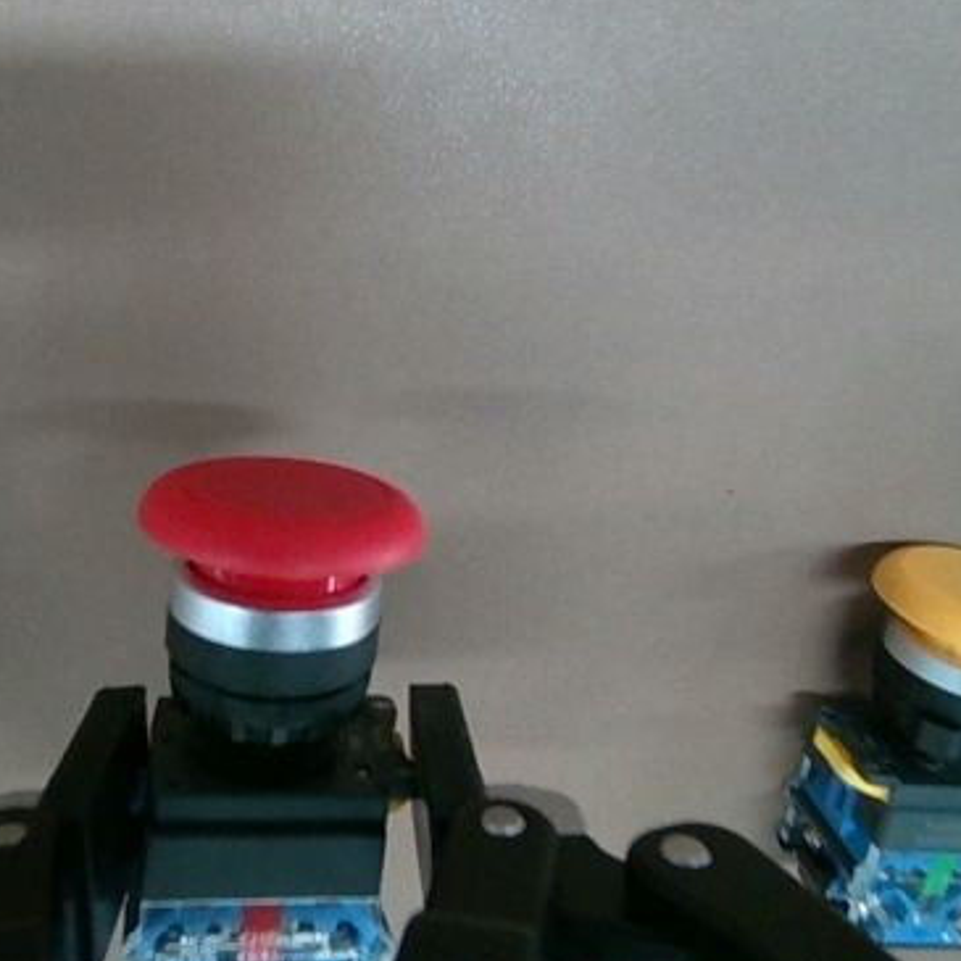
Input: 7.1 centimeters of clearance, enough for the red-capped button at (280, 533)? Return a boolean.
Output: True
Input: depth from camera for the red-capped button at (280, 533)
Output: 12.7 centimeters
